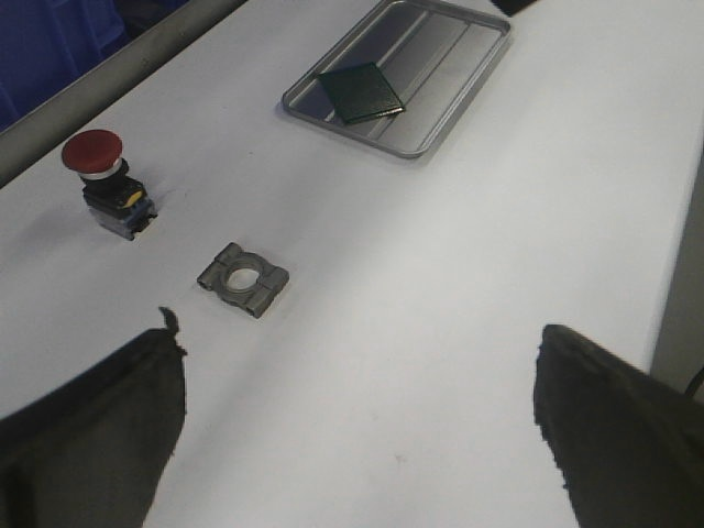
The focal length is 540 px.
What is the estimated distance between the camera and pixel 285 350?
34.7 cm

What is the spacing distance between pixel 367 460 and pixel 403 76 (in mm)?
359

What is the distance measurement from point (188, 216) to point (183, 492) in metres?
0.201

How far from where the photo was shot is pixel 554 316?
0.359 meters

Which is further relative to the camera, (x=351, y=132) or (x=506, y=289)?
(x=351, y=132)

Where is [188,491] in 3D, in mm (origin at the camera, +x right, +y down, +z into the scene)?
(-90, 137, 297)

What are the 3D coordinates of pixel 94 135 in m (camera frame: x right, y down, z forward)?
(-0.173, -0.069, 0.363)

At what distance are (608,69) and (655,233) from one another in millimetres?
206

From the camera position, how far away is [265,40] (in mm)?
570

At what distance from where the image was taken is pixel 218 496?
0.294 metres

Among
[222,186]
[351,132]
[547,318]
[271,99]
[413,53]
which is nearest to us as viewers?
[547,318]

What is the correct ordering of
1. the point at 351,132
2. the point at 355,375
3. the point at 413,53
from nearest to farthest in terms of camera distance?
the point at 355,375 < the point at 351,132 < the point at 413,53

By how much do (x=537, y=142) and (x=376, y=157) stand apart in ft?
0.457

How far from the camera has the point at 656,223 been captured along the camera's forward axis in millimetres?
407

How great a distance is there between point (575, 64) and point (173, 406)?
0.542m

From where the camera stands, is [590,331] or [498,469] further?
[590,331]

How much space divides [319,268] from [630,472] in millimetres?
315

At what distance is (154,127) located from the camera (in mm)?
484

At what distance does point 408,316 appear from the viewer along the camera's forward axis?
1.186 feet

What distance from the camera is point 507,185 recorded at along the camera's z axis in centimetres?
43.5

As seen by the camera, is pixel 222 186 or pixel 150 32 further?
pixel 150 32

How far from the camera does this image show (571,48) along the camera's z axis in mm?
552

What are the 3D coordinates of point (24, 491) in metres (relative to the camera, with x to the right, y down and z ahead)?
(-0.038, 0.029, 0.063)
